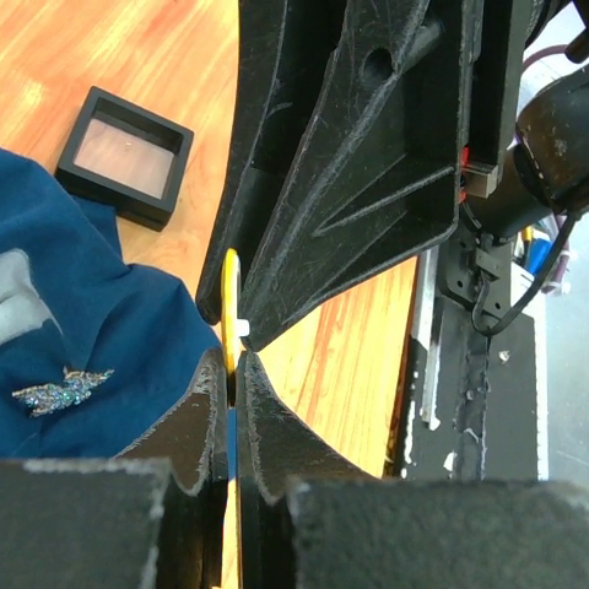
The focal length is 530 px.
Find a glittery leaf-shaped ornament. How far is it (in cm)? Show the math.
Position in the image: (63, 390)
Opposite edges: (27, 407), (101, 371)
Size in pixels = sqrt((101 - 27)**2 + (407 - 371)**2) = 82 px
Physical size ~ 3.4 cm
Distance from the camera = focal length * physical size / size in pixels = 530 * 3.4 / 82 = 22.0 cm
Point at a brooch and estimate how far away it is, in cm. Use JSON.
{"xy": [231, 301], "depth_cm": 14.4}
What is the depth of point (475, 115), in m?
0.162
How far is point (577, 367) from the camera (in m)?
0.456
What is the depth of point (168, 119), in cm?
36.2
